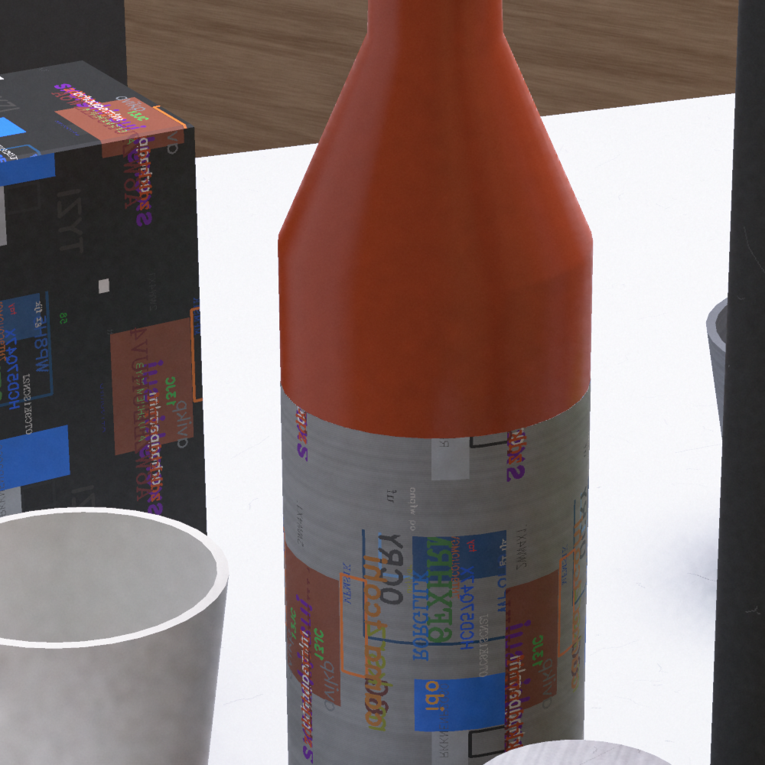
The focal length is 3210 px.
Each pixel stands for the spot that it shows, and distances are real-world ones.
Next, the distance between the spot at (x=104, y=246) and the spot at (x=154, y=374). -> They're about 4.3 centimeters apart.
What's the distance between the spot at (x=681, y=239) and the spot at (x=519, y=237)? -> That's roughly 57.3 centimeters.
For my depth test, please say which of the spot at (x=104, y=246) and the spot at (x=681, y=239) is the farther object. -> The spot at (x=681, y=239) is more distant.
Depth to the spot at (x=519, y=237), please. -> Its depth is about 74.2 centimeters.
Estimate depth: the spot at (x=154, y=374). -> 88.7 centimeters or so.
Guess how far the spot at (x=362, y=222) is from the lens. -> 74.2 centimeters from the camera.
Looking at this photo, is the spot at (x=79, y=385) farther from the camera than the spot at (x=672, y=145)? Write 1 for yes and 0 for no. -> 0
